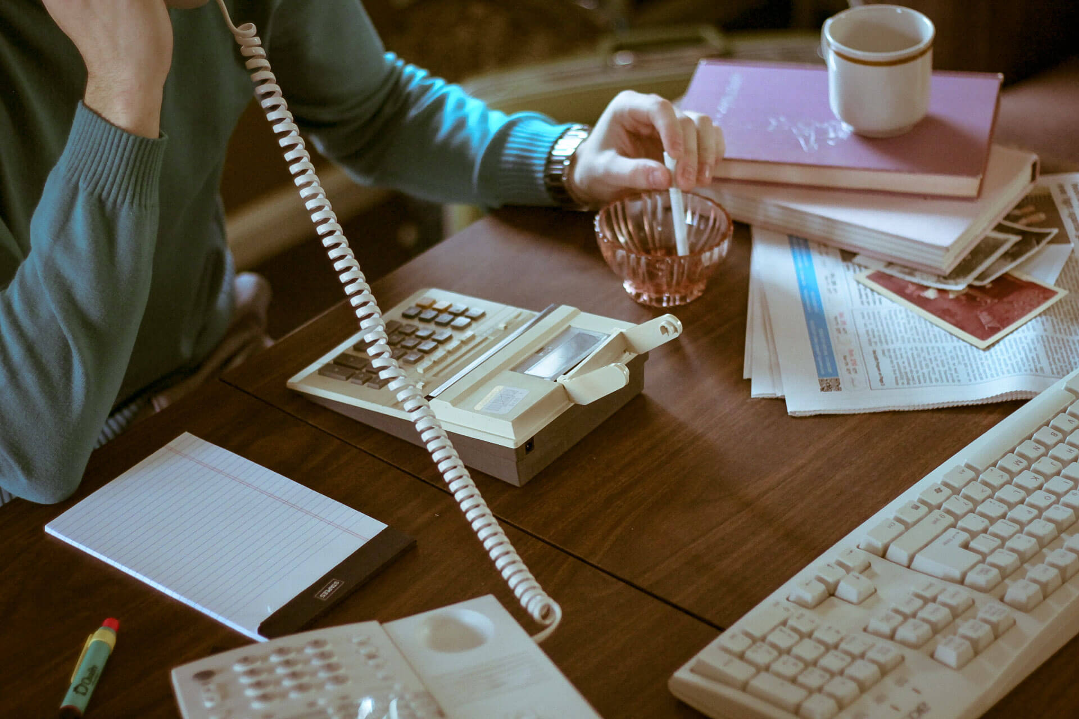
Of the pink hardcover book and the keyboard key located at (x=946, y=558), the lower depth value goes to the keyboard key.
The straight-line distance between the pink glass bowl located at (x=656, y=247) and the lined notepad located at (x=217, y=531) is 39 cm.
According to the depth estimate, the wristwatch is 116 cm from the camera.
